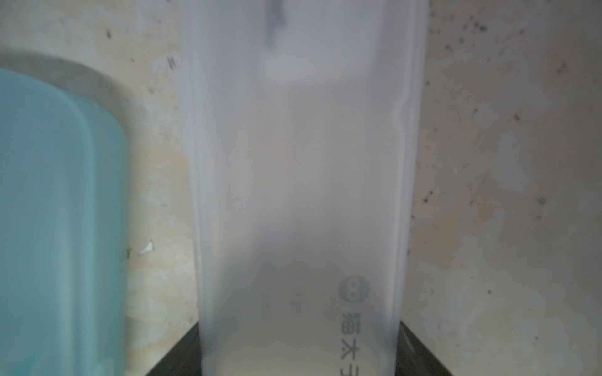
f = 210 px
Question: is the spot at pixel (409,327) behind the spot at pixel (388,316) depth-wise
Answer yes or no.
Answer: Yes.

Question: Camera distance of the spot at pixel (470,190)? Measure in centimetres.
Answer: 11.0 cm.

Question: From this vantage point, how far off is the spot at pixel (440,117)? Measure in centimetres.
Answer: 11.2 cm.

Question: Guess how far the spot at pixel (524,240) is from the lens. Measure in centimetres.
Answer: 10.6 cm.

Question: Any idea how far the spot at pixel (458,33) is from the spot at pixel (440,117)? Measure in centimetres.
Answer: 4.0 cm.

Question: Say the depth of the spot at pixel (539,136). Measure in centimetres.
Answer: 10.3 cm.

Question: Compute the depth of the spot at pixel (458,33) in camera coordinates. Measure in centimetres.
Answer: 10.9 cm.

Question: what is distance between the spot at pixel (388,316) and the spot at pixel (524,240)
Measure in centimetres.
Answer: 7.8 cm.

